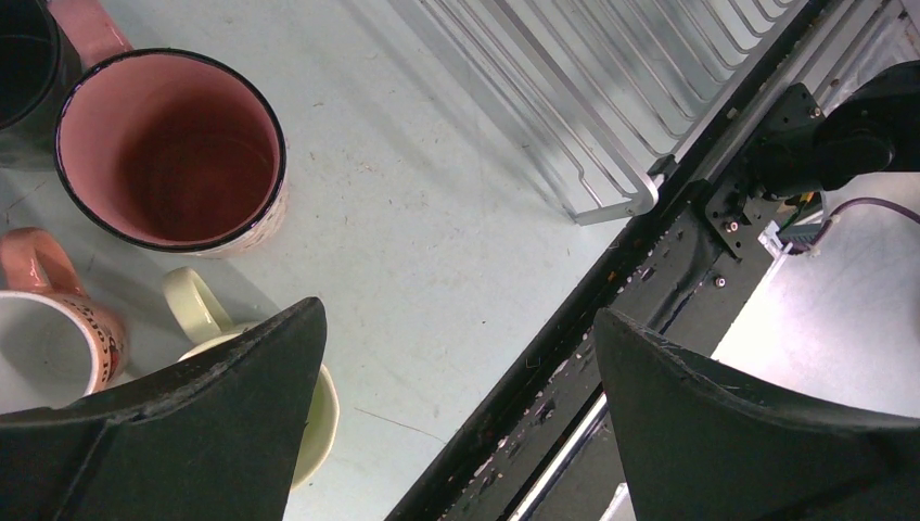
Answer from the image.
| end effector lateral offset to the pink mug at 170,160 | 18.3 cm to the left. |
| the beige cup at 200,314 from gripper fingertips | 15.4 cm. |
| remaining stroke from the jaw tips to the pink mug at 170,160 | 15.6 cm. |
